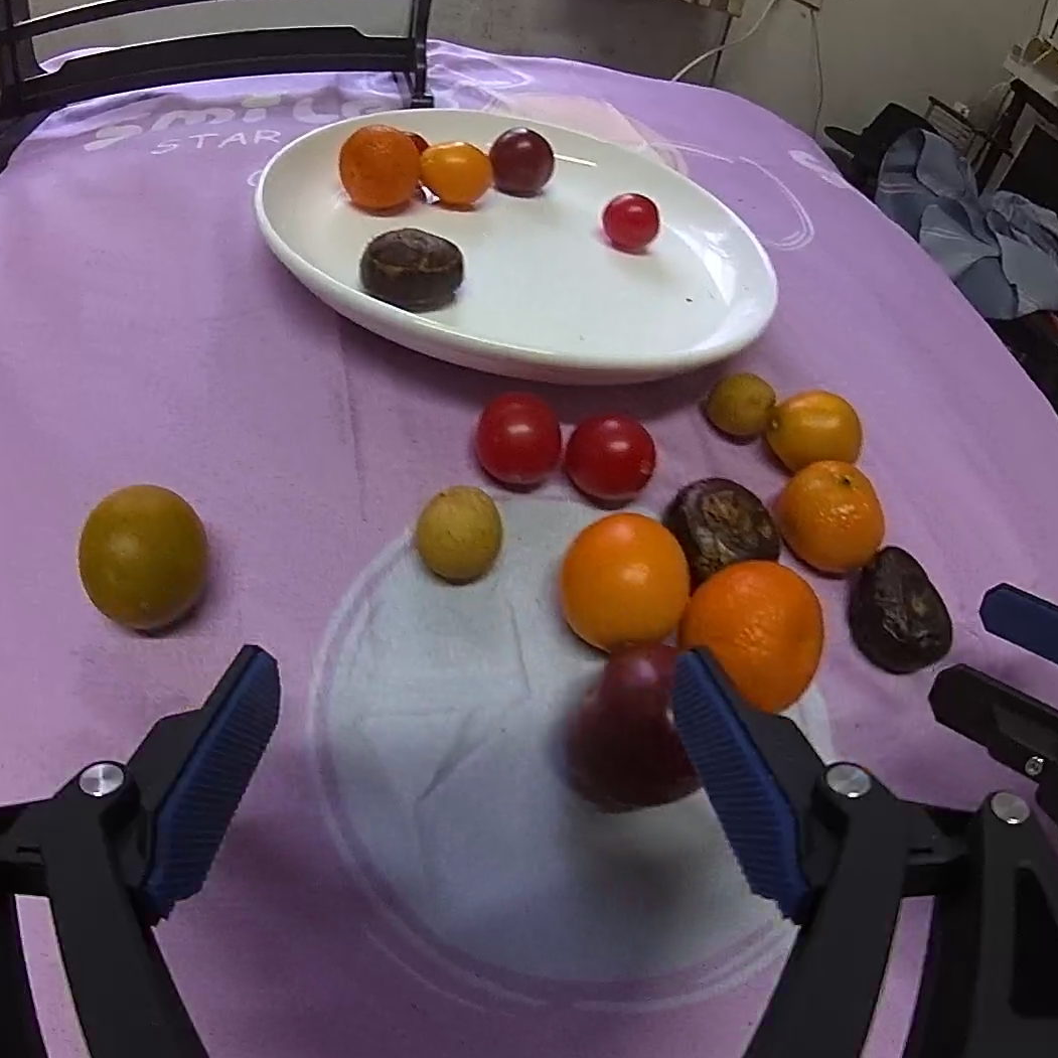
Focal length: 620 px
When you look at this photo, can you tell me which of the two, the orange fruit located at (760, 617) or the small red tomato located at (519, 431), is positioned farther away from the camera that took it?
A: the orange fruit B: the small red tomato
B
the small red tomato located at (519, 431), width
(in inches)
1.1 inches
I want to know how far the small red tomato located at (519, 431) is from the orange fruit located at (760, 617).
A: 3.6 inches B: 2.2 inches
A
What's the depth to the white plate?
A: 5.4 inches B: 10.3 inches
B
